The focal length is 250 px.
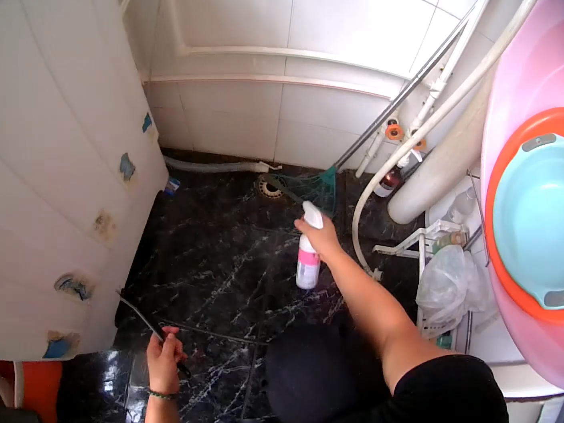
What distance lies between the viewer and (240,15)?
1.317ft

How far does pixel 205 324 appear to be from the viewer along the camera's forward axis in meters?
0.605

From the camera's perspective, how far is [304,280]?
58.7 centimetres

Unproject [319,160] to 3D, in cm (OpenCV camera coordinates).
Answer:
(13.1, -17.4, 82.7)

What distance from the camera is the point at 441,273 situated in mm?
472

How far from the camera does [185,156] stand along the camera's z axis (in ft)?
2.737

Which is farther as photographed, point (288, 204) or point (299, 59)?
point (288, 204)

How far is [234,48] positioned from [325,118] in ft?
1.067

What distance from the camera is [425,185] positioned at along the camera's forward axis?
0.600 metres

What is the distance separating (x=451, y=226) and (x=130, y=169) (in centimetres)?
83.8

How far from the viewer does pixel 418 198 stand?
2.128 ft

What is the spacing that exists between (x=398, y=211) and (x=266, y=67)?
1.923 feet

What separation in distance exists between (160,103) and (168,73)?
0.164 m

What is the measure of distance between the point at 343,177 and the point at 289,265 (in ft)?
1.187

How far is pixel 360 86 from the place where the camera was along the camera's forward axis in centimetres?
54.5

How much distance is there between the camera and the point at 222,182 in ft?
2.727

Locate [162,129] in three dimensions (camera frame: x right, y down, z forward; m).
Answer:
(-0.403, -0.279, 0.738)

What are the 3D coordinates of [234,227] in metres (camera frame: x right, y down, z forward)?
(-0.144, 0.049, 0.750)

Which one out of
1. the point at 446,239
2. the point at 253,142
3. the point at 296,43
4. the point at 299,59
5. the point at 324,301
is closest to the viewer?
the point at 296,43

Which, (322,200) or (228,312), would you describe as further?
(322,200)

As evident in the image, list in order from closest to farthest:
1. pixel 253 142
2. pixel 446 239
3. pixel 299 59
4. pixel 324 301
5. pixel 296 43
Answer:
pixel 296 43, pixel 299 59, pixel 446 239, pixel 324 301, pixel 253 142

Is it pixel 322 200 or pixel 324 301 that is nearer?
pixel 324 301

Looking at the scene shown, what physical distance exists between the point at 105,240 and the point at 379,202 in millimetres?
815
